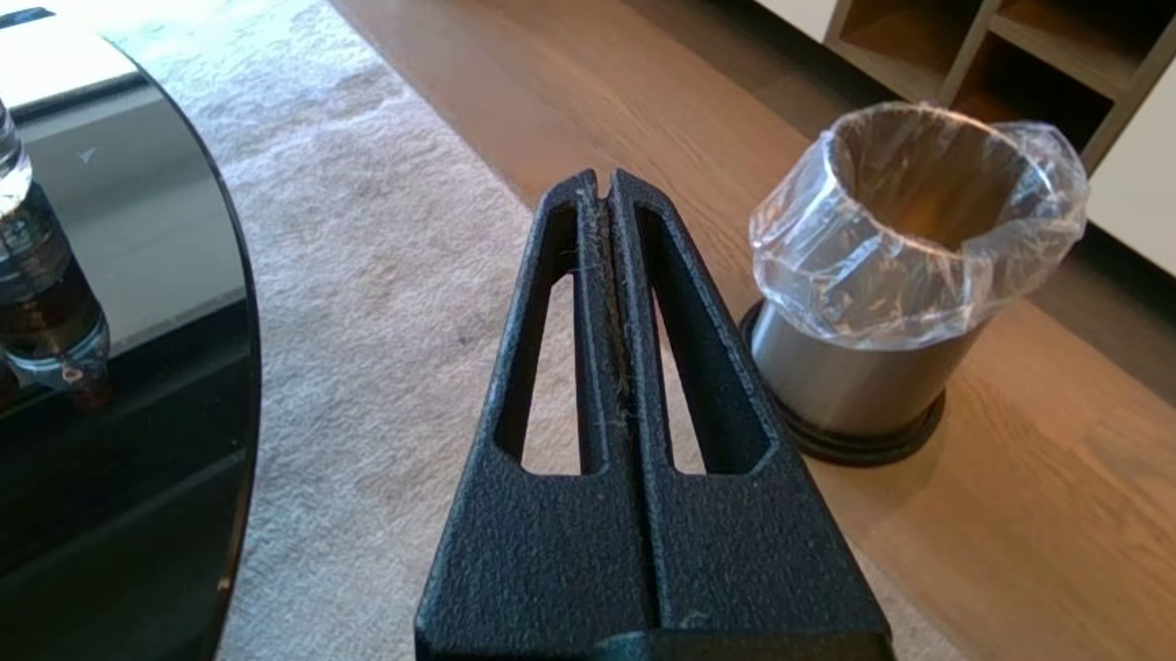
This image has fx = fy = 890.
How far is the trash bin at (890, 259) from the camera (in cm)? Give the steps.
Actual span: about 20.8 cm
Opposite edges: (785, 180), (981, 327)
Span in pixels = sqrt((981 - 785)^2 + (327 - 180)^2) = 245 px
Depth = focal length * actual span / span in pixels = 890 * 20.8 / 245 = 75.6 cm
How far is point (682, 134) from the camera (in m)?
1.287
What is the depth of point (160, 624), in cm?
34.5
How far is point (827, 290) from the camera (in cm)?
71.9
